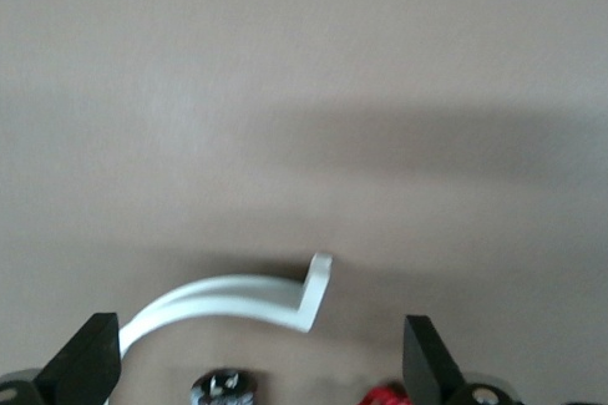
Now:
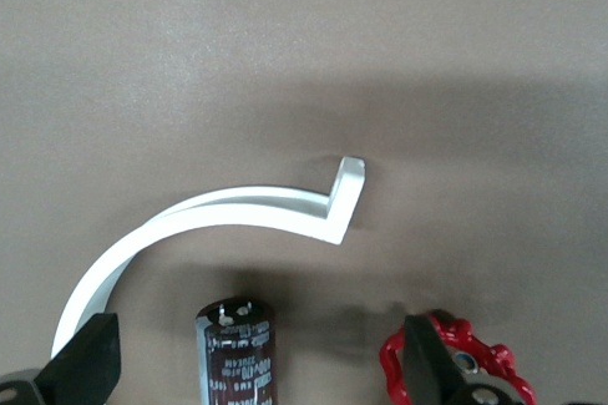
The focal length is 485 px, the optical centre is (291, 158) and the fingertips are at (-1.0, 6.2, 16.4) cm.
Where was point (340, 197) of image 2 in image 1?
[308, 294]
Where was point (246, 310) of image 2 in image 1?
[233, 382]
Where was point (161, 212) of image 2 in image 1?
[160, 297]
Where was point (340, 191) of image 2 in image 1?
[308, 289]
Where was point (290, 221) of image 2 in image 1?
[268, 311]
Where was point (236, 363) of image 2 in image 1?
out of view
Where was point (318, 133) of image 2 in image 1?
[292, 231]
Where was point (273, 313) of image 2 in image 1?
[256, 385]
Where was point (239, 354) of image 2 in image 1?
out of view
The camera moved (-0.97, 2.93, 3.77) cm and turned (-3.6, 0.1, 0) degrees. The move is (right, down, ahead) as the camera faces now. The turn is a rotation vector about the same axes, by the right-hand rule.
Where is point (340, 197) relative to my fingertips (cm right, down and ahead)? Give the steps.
Match in image 1: (308, 294)
Lens distortion: small
With the camera's turn undone = (308, 294) rotated by (3.6, -0.1, 0) degrees = (307, 262)
Parallax in y = 262 − 197 = 65 px
Pixels from centre = 262 − 158 = 104 px
Depth = (focal length × move down − pixels from centre × move ahead) / parallax = (485 × 2.93 − 104 × 3.77) / 65 = (1421.05 − 392.08) / 65 = 1028.97 / 65 = 15.8 cm
Right of the camera = (x − centre x) × depth / focal length = (340 − 291) × 15.8 / 485 = 1.6 cm
Down from the camera = (y − centre y) × depth / focal length = (197 − 158) × 15.8 / 485 = 1.3 cm
From the fingertips = (right, down, depth) − fingertips = (1.6, 1.3, 15.8) − (-1.0, 6.2, 16.4) = (2.6, -4.9, -0.6) cm
If I closed now, would that point be between the fingertips? no
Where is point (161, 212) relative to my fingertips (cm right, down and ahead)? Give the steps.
Match in image 1: (160, 297)
Lens distortion: small
With the camera's turn undone = (160, 297) rotated by (3.6, -0.1, 0) degrees = (161, 265)
Parallax in y = 265 − 212 = 53 px
Pixels from centre = 265 − 158 = 107 px
Depth = (focal length × move down − pixels from centre × move ahead) / parallax = (485 × 2.93 − 107 × 3.77) / 53 = (1421.05 − 403.39) / 53 = 1017.66 / 53 = 19.2 cm
Right of the camera = (x − centre x) × depth / focal length = (161 − 291) × 19.2 / 485 = -5.1 cm
Down from the camera = (y − centre y) × depth / focal length = (212 − 158) × 19.2 / 485 = 2.1 cm
From the fingertips = (right, down, depth) − fingertips = (-5.1, 2.1, 19.2) − (-1.0, 6.2, 16.4) = (-4.1, -4.1, 2.8) cm
If I closed now, would that point be between the fingertips? no
